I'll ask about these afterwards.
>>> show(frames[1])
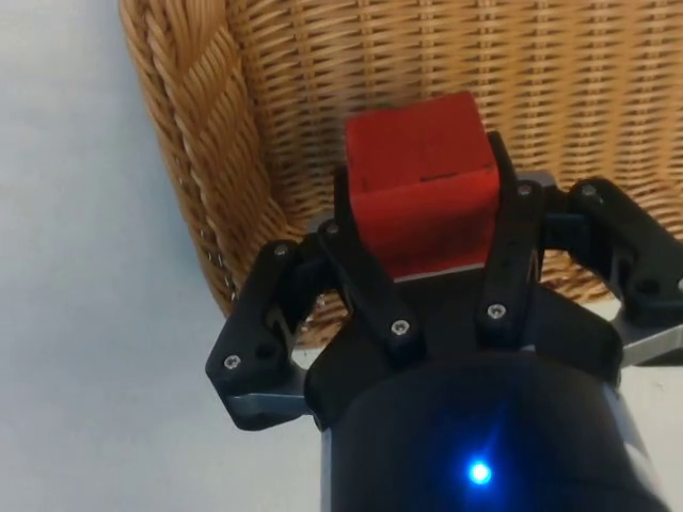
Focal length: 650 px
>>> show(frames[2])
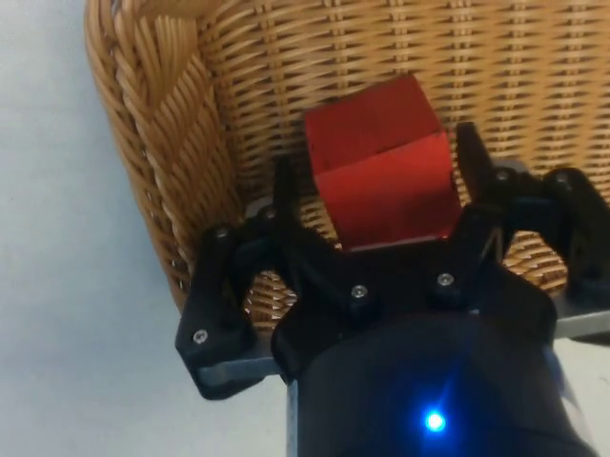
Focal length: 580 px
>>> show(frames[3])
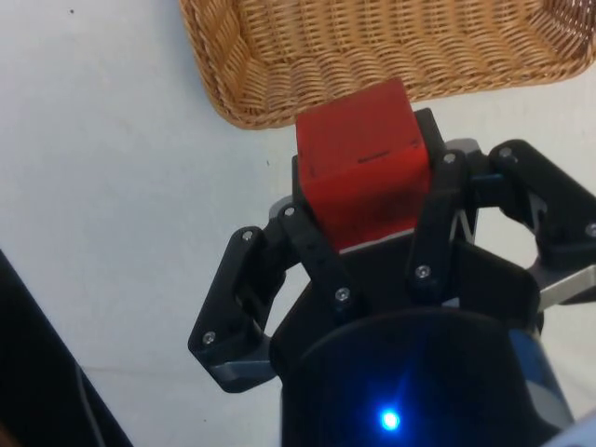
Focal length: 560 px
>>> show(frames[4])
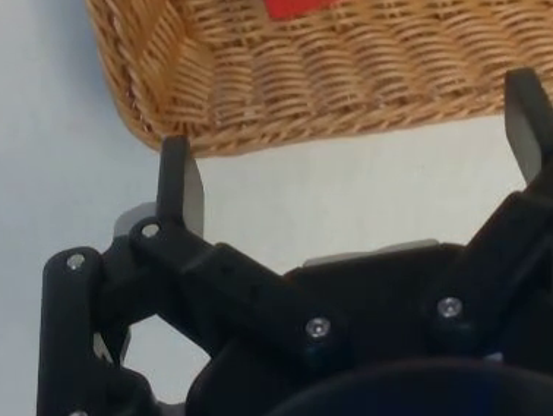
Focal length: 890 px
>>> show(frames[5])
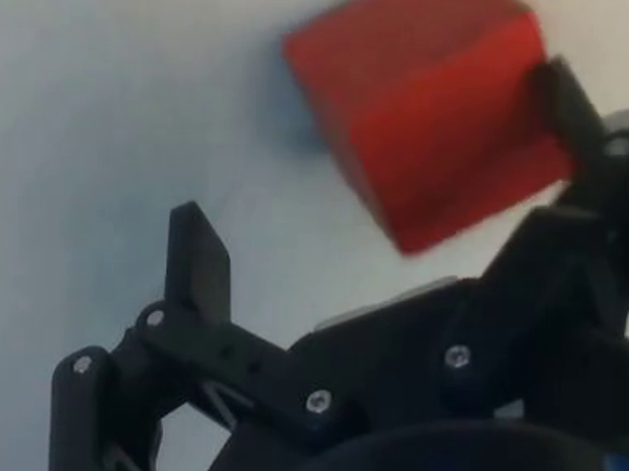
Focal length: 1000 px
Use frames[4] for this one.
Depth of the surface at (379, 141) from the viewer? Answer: About 49.2 cm.
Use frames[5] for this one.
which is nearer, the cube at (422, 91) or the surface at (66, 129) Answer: The cube at (422, 91).
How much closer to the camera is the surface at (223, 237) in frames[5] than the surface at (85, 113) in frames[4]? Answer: 13.9 cm.
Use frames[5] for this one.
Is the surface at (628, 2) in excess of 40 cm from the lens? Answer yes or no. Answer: No.
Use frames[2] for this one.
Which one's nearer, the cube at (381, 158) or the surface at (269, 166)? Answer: The cube at (381, 158).
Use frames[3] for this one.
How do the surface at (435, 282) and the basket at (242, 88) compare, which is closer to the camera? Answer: The surface at (435, 282).
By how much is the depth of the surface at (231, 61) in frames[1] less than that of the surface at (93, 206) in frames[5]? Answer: 4.9 cm.
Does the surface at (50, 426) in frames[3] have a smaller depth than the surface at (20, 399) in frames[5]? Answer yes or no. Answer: No.
